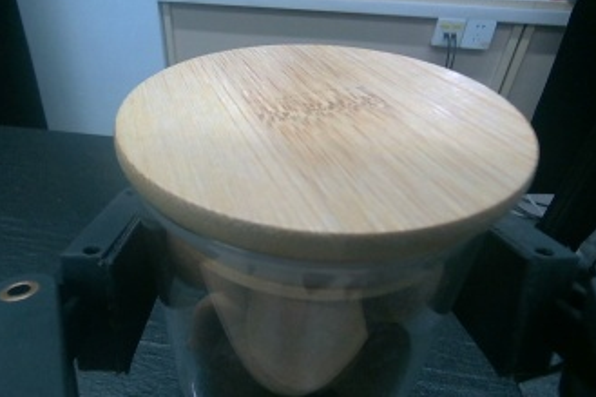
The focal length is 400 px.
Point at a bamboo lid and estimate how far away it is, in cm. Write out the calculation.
Location: (312, 151)
Opposite edges: (118, 153), (537, 153)
Apparent span = 537 - 118 = 419 px
Real span ≈ 6.8 cm
Distance from the camera = focal length * real span / apparent span = 400 * 6.8 / 419 = 6.5 cm
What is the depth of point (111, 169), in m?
0.27
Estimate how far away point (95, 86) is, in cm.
161.9
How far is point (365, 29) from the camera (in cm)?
133.5
